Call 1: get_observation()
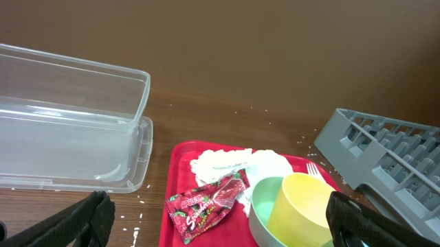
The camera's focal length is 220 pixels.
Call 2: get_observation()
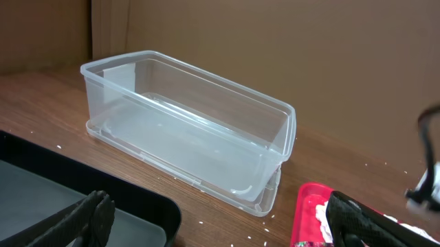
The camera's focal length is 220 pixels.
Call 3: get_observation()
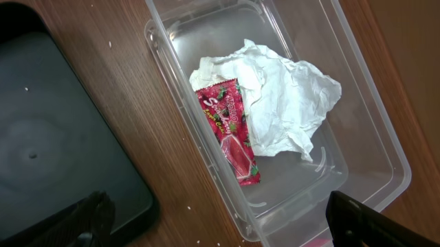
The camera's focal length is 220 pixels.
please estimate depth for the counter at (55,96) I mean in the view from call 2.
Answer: Its depth is about 422 millimeters.
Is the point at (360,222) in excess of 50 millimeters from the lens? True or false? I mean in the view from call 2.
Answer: True.
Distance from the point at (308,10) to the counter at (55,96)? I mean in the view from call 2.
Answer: Somewhere around 557 millimeters.
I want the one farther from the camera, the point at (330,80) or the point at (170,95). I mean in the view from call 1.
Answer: The point at (330,80) is farther.
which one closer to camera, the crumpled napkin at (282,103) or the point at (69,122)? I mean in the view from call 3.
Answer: The point at (69,122) sits closer.
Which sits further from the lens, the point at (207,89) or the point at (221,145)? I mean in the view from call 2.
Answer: Looks like the point at (207,89).
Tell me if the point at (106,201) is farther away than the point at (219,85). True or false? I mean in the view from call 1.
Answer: False.
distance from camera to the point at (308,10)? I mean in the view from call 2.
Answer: Its depth is about 498 millimeters.
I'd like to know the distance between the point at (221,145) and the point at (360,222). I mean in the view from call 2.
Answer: approx 217 millimeters
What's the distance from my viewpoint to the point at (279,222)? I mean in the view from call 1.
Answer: 248 millimeters.
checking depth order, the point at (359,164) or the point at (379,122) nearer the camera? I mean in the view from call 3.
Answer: It's the point at (379,122).
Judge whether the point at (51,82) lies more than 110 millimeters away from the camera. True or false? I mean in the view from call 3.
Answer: True.
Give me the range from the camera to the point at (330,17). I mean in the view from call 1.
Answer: 573 millimeters, roughly.
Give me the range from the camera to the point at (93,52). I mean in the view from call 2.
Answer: Its depth is about 630 millimeters.
